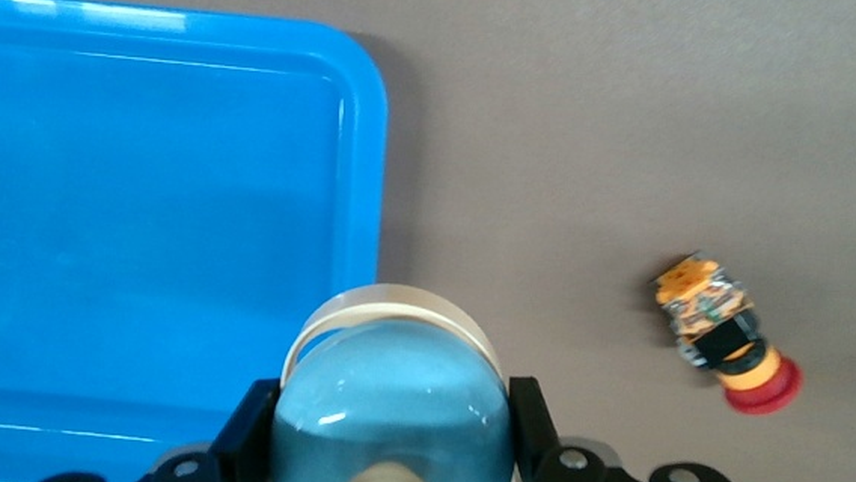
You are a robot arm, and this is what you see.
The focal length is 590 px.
**Before I do anything, I need to know how wide the red-orange button near (724,332) is.
Options: 18mm | 38mm | 8mm**
38mm

**What's the distance to the red-orange button near (724,332) from the camera position?
Options: 589mm | 274mm**
274mm

**What's the length of the vector from the bell near (389,428) to the red-orange button near (724,332)?
Options: 104mm | 214mm | 437mm**
214mm

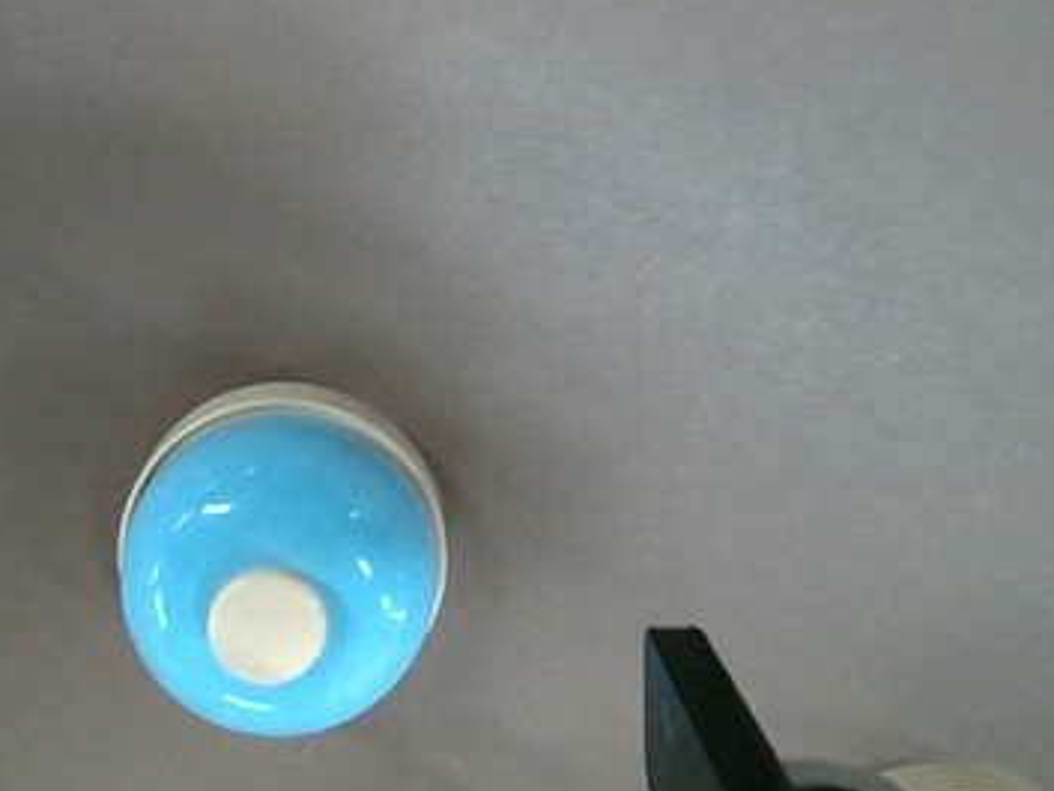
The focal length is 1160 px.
**Before I do anything, I need to know how wide the blue bell near (285,553) is.
Options: 96mm | 59mm**
59mm

**What's the distance to the blue bell near (285,553) from the camera position?
Options: 464mm | 302mm | 196mm | 127mm**
196mm

